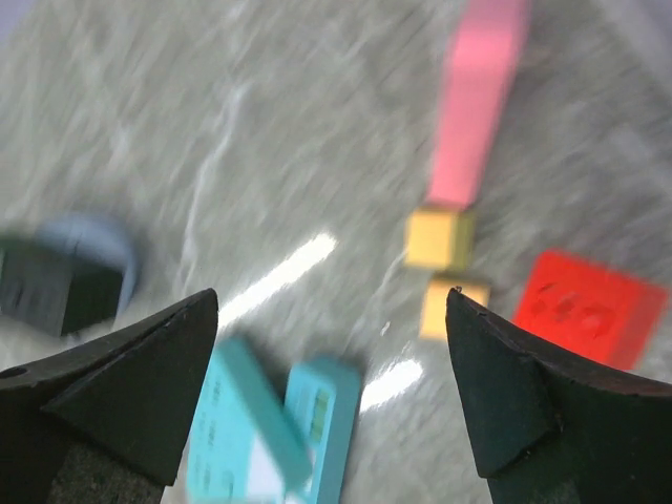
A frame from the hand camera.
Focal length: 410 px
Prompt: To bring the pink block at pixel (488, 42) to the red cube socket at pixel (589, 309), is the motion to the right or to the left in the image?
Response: Right.

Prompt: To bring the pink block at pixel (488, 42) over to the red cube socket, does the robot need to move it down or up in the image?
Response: Down.

